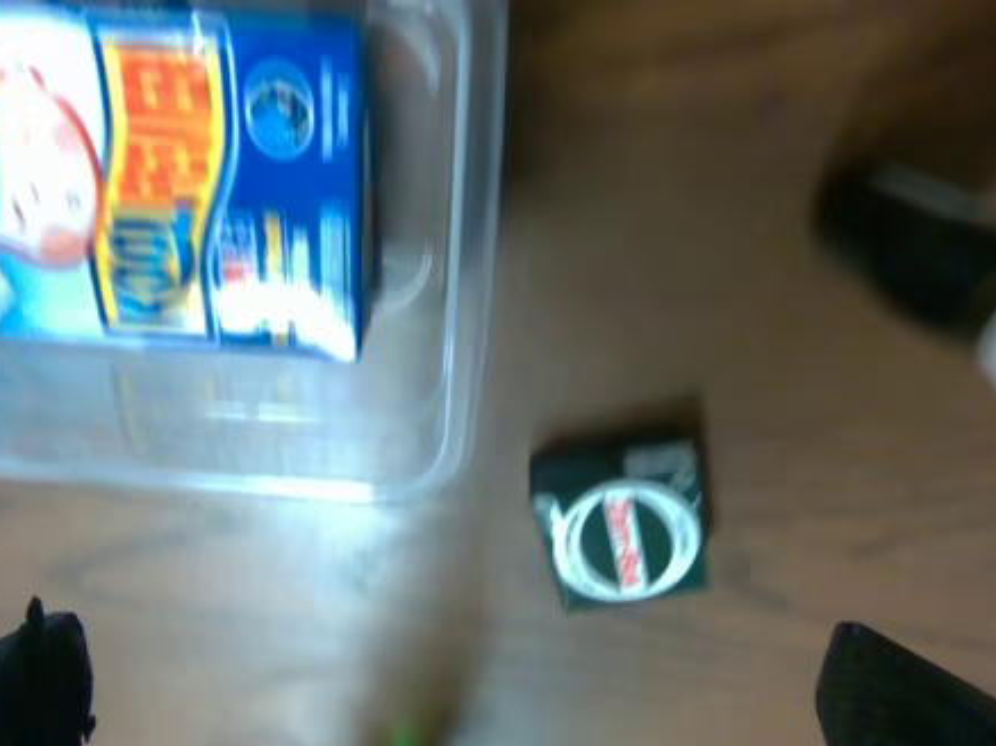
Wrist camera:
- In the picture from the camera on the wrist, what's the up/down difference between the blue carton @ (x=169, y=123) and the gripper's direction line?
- Up 57mm.
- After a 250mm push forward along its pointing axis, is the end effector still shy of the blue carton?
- No.
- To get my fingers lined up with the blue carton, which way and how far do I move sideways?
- Left 86mm.
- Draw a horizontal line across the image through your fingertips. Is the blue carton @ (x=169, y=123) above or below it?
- Above.
